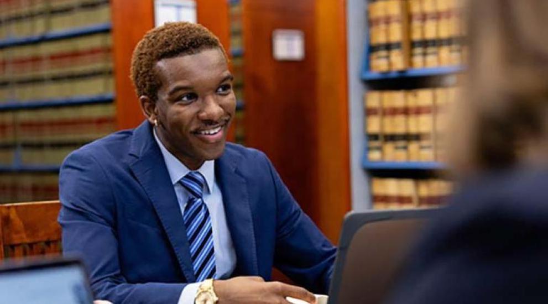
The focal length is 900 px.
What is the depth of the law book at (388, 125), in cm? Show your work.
Edges: (387, 90), (387, 159)
Actual size ~ 34.5 cm
Apparent size = 159 - 90 = 69 px
Distance from the camera = focal length * actual size / apparent size = 900 * 34.5 / 69 = 450.0 cm
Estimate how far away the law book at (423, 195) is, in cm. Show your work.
Edges: (422, 180), (424, 206)
Actual size ~ 13.0 cm
Apparent size = sqrt((424 - 422)**2 + (206 - 180)**2) = 26 px
Distance from the camera = focal length * actual size / apparent size = 900 * 13.0 / 26 = 450.0 cm
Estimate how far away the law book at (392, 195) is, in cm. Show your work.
Edges: (391, 178), (394, 208)
Actual size ~ 15.0 cm
Apparent size = sqrt((394 - 391)**2 + (208 - 178)**2) = 30 px
Distance from the camera = focal length * actual size / apparent size = 900 * 15.0 / 30 = 450.0 cm
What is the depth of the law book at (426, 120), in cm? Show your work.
Edges: (425, 88), (426, 160)
Actual size ~ 34.6 cm
Apparent size = sqrt((426 - 425)**2 + (160 - 88)**2) = 72 px
Distance from the camera = focal length * actual size / apparent size = 900 * 34.6 / 72 = 432.5 cm
